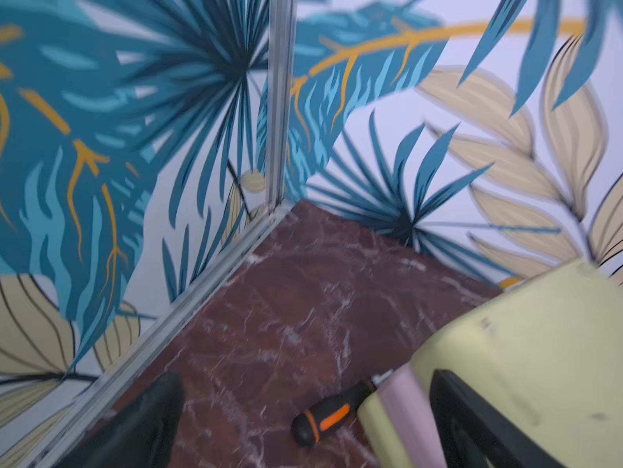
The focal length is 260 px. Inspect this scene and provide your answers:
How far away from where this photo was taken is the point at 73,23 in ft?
0.66

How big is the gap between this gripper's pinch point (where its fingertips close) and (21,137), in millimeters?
273

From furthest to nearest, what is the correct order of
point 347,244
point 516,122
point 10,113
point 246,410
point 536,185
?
1. point 347,244
2. point 536,185
3. point 516,122
4. point 246,410
5. point 10,113

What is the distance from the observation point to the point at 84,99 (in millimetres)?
225

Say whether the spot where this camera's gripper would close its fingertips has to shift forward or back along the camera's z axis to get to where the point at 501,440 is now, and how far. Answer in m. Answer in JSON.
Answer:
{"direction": "back", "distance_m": 0.032}

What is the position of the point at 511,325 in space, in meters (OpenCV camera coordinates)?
(0.136, 0.059, 0.182)

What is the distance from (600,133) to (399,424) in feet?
1.43

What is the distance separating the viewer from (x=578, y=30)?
0.31m

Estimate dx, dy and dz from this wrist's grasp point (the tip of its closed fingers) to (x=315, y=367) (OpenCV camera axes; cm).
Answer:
(0.8, 12.6, 27.7)

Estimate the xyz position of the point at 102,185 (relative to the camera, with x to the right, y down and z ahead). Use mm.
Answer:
(-218, -47, 266)

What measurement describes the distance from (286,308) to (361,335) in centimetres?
12.6

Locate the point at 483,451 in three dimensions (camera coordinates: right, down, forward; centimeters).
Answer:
(4.5, 5.4, 7.0)

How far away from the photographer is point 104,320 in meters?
0.33

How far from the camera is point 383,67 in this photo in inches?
16.23

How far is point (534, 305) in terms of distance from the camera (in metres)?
0.20

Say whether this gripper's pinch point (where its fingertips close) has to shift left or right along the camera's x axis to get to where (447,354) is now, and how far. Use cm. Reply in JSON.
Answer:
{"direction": "right", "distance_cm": 9.2}

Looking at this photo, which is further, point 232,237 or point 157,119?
point 232,237

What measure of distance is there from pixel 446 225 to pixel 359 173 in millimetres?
191

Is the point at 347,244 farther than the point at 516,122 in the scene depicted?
Yes

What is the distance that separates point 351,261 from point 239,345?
252 millimetres

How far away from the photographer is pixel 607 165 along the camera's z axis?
1.216ft

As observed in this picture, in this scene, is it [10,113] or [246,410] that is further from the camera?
[246,410]

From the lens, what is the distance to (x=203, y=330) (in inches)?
14.97

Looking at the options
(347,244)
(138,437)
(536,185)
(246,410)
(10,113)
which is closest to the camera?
(138,437)

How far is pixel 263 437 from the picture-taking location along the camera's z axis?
309mm

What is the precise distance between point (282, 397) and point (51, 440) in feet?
0.86

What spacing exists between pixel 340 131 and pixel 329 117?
3.0cm
